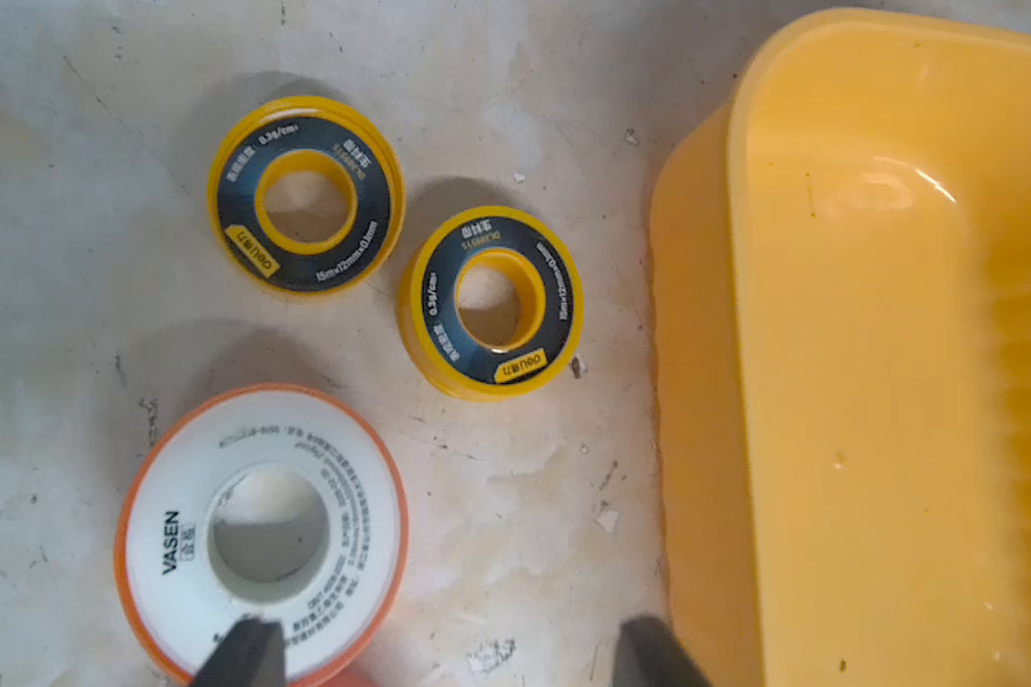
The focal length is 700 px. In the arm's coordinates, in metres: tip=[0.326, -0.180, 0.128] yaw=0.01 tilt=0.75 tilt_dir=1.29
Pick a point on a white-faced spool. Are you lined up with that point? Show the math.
White-faced spool: pixel (267, 539)
Spot straight below the gripper: (374, 548)
Offset right in the picture ≈ -0.028 m
Offset up in the picture ≈ 0.000 m
Picture right, in the arm's axes = (cos(yaw), sin(yaw)) = (cos(0.01), sin(0.01)) = (1.000, 0.010)
Picture up, in the arm's axes = (-sin(yaw), cos(yaw)) = (-0.010, 1.000)
Move = offset right × picture right + offset up × picture up = -0.028 × (1.000, 0.010) + 0.000 × (-0.010, 1.000) = (-0.028, 0.000) m
New position = tip + move = (0.326, -0.180) + (-0.028, 0.000) = (0.298, -0.180) m
Length of the move = √((-0.028)² + 0.000²) = 0.028 m
Lined up (within 0.02 m)? 0.028 ≥ 0.02, so no
